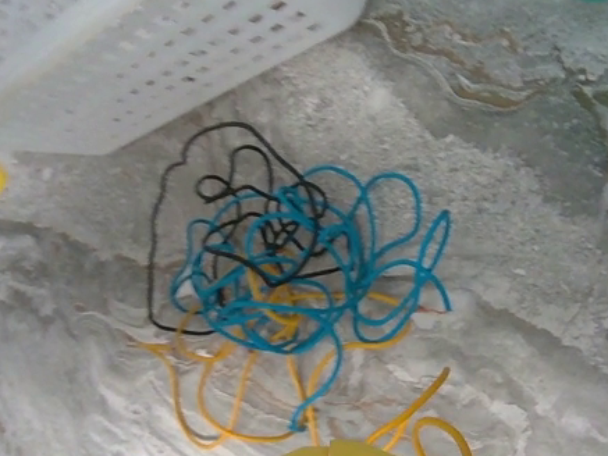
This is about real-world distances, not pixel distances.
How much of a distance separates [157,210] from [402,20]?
16.0 cm

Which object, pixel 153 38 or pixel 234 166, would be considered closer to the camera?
pixel 153 38

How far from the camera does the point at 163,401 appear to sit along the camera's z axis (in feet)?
0.867

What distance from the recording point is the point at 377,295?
208 mm

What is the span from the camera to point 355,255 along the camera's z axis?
0.702ft

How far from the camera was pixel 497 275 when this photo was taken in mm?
182

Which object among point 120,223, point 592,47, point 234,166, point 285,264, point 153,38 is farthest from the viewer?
point 120,223

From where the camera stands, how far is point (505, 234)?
0.184m

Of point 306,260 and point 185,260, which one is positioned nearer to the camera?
point 306,260

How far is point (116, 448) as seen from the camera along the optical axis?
27.7 cm

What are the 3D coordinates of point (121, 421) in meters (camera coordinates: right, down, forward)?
(-0.095, 0.101, 0.279)

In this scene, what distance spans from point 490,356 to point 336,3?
14.7 centimetres

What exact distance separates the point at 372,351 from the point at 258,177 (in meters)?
0.103

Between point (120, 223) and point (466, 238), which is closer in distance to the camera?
point (466, 238)

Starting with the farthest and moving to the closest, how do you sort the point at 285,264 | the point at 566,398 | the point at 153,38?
the point at 285,264, the point at 153,38, the point at 566,398

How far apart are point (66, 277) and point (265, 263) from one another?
17.1 cm

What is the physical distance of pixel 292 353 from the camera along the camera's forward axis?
0.220m

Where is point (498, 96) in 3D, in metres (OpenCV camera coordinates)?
(0.071, -0.047, 0.198)

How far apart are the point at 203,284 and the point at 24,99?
0.110 meters

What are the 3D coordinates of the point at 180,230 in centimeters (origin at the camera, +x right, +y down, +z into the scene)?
(-6.4, 0.1, 28.6)

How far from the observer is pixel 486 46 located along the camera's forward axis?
20.6 centimetres

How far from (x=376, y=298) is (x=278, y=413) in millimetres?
64

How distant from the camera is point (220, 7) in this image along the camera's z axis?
20.1 cm
